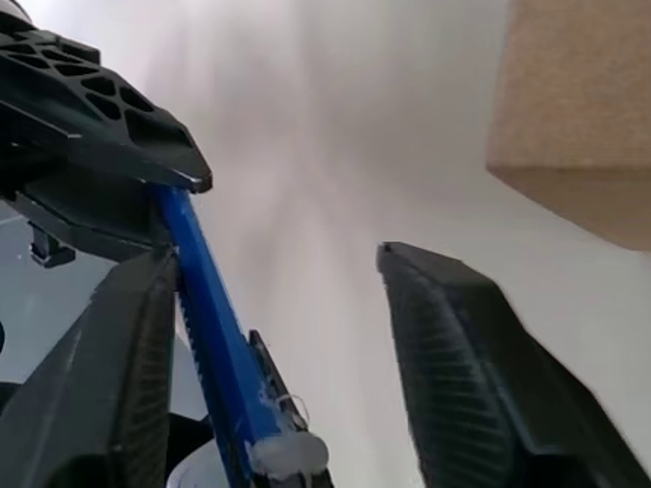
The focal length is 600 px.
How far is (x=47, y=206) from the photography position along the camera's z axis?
0.460 feet

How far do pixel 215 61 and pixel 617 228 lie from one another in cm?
20.8

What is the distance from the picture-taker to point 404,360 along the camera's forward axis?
87 millimetres

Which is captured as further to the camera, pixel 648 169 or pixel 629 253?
pixel 629 253

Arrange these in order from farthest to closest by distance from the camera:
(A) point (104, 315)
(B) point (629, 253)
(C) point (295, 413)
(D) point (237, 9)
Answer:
(D) point (237, 9)
(B) point (629, 253)
(C) point (295, 413)
(A) point (104, 315)

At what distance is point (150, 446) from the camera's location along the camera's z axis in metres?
0.067

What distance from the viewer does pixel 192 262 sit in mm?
116

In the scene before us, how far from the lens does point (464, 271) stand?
3.25 inches

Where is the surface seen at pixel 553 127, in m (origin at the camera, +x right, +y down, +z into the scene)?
(0.029, -0.015, 0.080)

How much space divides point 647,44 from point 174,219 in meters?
0.088

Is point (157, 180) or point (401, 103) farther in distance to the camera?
point (401, 103)

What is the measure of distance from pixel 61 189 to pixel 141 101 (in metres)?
0.032

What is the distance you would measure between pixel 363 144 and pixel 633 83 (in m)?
0.130

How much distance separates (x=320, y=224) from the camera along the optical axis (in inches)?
8.30

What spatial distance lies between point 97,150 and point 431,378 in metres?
0.083

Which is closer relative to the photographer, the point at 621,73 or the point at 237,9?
the point at 621,73

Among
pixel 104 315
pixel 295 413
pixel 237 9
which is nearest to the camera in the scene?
pixel 104 315

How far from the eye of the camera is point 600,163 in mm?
77

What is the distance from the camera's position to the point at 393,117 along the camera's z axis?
0.636 ft

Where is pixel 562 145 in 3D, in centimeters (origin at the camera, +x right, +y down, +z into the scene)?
(3.0, -1.3, 7.9)

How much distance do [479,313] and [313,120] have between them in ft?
0.522

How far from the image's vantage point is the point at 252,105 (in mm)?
250

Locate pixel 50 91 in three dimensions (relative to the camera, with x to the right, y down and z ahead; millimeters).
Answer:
(-61, -34, 126)
